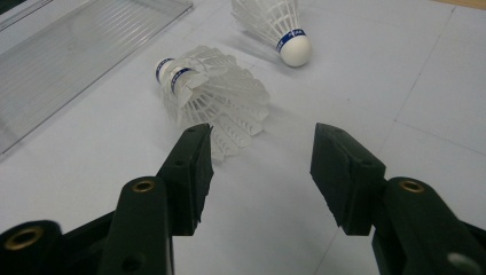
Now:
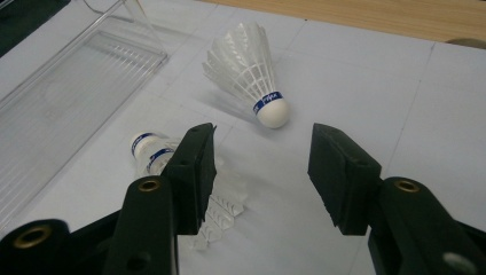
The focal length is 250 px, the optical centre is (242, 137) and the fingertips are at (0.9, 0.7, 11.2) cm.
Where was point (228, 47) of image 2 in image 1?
out of view
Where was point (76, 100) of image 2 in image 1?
[100, 37]
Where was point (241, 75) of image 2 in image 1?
[269, 10]
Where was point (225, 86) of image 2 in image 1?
[250, 23]
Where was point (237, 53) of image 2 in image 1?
out of view
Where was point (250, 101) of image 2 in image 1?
[275, 38]
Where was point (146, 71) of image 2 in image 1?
[170, 17]
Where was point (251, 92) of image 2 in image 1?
[277, 28]
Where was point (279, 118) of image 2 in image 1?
[300, 57]
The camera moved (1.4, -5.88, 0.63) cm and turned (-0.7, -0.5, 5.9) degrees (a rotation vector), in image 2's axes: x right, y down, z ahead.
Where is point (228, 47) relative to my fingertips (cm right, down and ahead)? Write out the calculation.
In image 1: out of view, so can't triangulate
Estimated depth ~ 19.2 cm
Right of the camera = (x - centre x) * depth / focal length = (228 - 242) * 19.2 / 250 = -1.1 cm
Down from the camera = (y - centre y) * depth / focal length = (47 - 137) * 19.2 / 250 = -6.9 cm
From the fingertips = (right, down, depth) - fingertips = (-1.1, -6.9, 19.2) - (0.9, 0.7, 11.2) = (-2.0, -7.6, 8.0) cm
Between the fingers? no
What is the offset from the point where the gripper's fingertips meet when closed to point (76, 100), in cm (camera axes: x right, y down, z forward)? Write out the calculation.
In image 1: (100, 37)
Lens distortion: small
With the camera's turn undone = (100, 37) rotated by (0.7, 0.5, -5.9) degrees = (93, 49)
Parallax in y = 49 - 100 = -51 px
Pixels from centre = 49 - 137 = -88 px
Depth = (focal length * move down - pixels from centre * move ahead) / parallax = (250 * (-5.88) - (-88) * 0.63) / (-51) = (-1470 - (-55.44)) / (-51) = -1414.56 / (-51) = 27.7 cm
Right of the camera ~ -18.7 cm
Down from the camera ~ -4.1 cm
From the fingertips = (right, down, depth) - fingertips = (-18.7, -4.1, 27.7) - (0.9, 0.7, 11.2) = (-19.6, -4.8, 16.5) cm
Between the fingers? no
